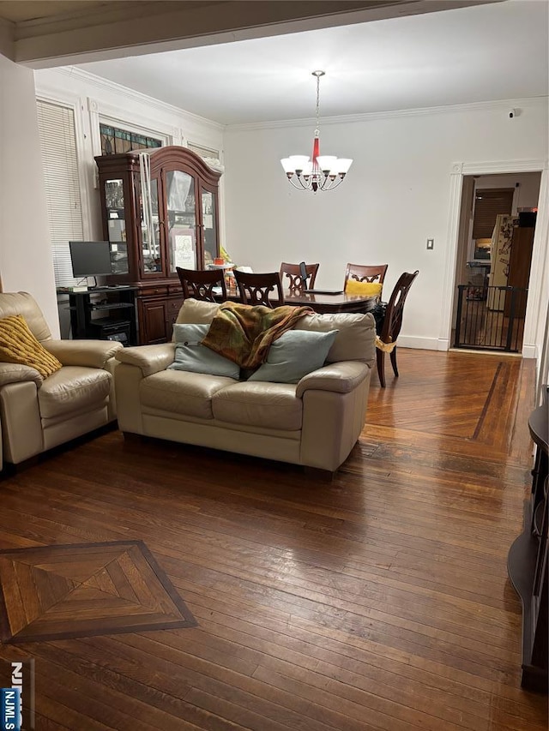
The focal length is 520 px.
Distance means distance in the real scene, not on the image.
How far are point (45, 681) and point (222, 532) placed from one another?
961 millimetres

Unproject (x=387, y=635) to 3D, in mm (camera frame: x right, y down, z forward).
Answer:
(387, 928, 1789)

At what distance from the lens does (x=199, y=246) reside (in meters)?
6.20

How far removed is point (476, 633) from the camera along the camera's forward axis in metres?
1.80

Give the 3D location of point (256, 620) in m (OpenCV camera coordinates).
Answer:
(-0.07, 0.91, 1.85)

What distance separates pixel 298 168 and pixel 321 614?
408 centimetres

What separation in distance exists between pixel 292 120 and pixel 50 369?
4.87m

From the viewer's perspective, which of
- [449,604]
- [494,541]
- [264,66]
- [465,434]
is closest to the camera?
[449,604]

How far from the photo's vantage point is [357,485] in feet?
9.49

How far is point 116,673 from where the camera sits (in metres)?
1.63

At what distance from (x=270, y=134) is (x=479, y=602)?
6348mm

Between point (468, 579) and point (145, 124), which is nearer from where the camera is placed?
point (468, 579)

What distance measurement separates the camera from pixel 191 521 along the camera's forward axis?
8.25 feet

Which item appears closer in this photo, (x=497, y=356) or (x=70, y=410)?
(x=70, y=410)

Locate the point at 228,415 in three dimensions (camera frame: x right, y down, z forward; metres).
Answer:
(-0.27, 0.29, 3.04)

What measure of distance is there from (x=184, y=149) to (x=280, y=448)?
4.04 metres

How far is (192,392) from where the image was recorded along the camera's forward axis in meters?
3.13

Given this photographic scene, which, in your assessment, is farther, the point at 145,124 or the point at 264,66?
the point at 145,124

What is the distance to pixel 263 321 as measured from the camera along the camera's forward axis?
139 inches

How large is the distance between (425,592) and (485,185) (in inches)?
420

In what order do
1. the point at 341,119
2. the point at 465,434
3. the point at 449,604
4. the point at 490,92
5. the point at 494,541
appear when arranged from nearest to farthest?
the point at 449,604 < the point at 494,541 < the point at 465,434 < the point at 490,92 < the point at 341,119

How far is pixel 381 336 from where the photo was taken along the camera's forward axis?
485 cm

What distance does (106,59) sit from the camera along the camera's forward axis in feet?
12.0
